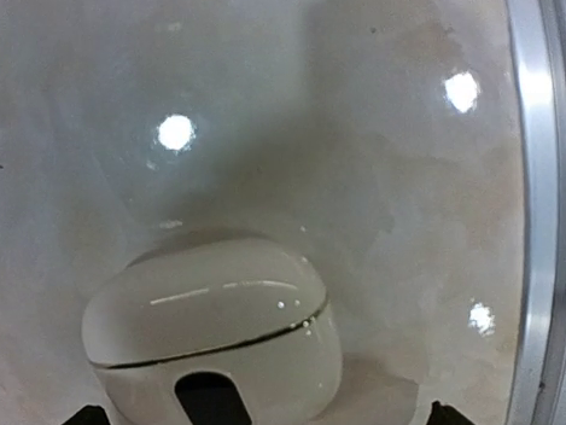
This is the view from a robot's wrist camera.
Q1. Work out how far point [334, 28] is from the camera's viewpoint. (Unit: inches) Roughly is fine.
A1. approximately 3 inches

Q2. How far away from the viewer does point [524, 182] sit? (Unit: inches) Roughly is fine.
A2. approximately 3 inches

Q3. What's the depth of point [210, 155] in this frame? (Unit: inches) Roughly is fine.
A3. approximately 3 inches

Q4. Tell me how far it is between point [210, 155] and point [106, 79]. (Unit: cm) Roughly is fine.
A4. approximately 3 centimeters

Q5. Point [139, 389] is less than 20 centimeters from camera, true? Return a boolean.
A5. true

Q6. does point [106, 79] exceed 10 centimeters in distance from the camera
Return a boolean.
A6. false

